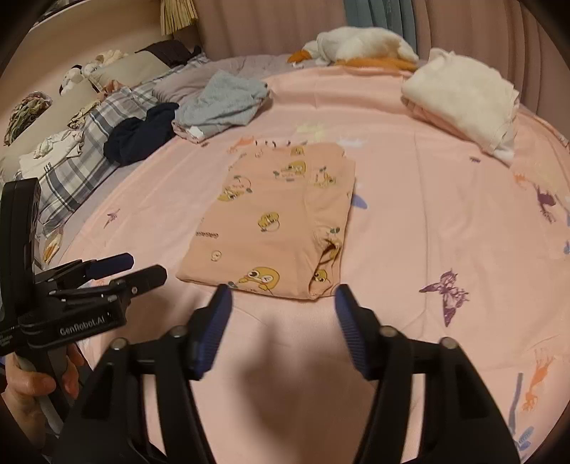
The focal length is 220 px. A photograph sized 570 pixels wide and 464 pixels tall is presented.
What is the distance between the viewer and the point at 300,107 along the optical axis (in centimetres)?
51.9

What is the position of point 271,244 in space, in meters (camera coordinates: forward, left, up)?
(0.213, 0.015, -0.010)

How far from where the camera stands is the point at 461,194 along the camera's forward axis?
232 millimetres

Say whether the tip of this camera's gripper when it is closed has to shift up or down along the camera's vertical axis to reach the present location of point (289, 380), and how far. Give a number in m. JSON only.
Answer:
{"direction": "down", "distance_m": 0.082}

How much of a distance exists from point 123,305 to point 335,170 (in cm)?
26.3

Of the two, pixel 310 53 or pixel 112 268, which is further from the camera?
pixel 310 53

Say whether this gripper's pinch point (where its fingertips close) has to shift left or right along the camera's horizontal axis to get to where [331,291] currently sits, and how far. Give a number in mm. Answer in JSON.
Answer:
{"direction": "right", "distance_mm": 39}

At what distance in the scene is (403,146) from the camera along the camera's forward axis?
1.071ft

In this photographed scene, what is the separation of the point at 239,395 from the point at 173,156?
54.7 centimetres

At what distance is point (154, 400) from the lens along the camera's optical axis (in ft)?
0.456

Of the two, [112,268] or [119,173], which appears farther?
[119,173]

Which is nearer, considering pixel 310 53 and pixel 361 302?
pixel 361 302

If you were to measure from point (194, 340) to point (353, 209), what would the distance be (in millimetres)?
229

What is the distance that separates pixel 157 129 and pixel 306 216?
586 mm

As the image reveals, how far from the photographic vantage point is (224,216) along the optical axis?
0.253m

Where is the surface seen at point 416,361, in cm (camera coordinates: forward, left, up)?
(6.1, -4.8, -4.7)

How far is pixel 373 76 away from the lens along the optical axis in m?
0.432

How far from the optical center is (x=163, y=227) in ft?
1.000

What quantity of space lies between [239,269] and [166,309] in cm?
10.2

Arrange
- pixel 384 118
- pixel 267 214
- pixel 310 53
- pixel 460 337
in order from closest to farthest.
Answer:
pixel 460 337
pixel 267 214
pixel 384 118
pixel 310 53

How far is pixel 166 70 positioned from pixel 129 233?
3.695 ft

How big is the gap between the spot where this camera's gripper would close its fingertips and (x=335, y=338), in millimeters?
74

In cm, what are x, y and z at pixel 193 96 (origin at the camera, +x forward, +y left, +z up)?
(69.0, 37.1, 55.0)

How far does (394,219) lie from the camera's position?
0.233m

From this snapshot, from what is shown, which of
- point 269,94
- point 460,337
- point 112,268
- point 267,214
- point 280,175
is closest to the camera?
point 460,337

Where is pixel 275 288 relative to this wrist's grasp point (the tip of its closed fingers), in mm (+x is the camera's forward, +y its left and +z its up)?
(62, 12, -12)

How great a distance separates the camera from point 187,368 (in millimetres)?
60
